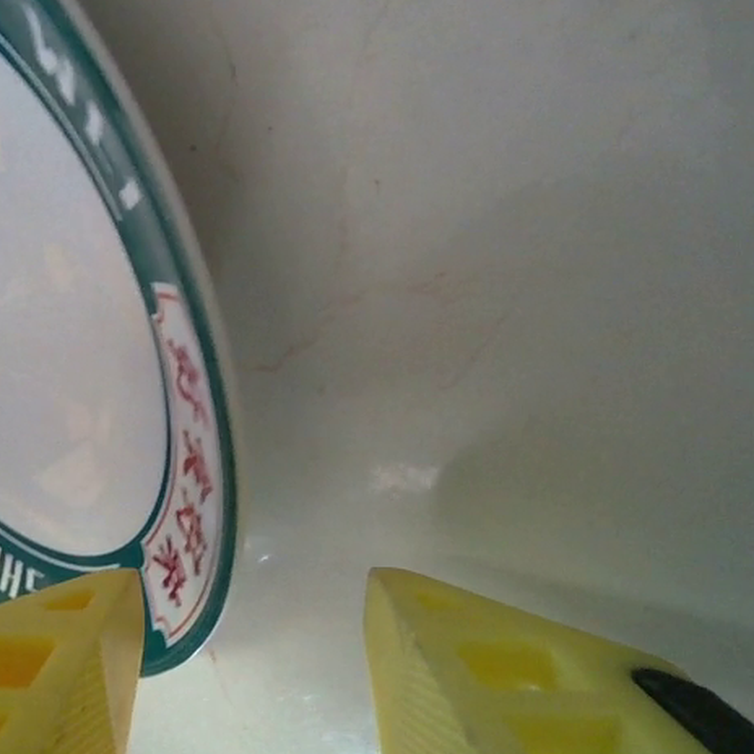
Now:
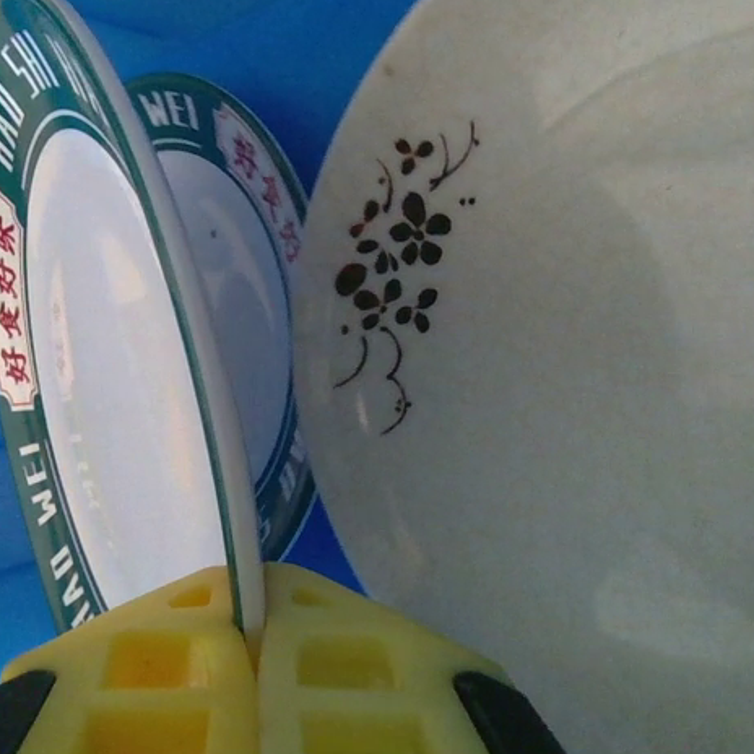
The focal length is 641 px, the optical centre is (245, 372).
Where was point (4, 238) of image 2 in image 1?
out of view
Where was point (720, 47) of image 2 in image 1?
out of view
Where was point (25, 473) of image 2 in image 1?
out of view
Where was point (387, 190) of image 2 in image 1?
out of view
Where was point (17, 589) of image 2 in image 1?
out of view
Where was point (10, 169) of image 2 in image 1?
out of view
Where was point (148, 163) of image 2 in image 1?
moved
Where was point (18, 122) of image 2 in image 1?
out of view
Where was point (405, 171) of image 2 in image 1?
out of view
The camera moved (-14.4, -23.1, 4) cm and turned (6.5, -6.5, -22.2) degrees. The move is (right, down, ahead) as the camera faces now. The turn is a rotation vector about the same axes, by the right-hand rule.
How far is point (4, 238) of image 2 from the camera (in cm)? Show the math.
Same point in image 1: out of view, so can't triangulate
Estimated depth ≈ 18.7 cm
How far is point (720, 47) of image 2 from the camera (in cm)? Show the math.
Same point in image 1: out of view, so can't triangulate
Estimated depth ≈ 8.9 cm
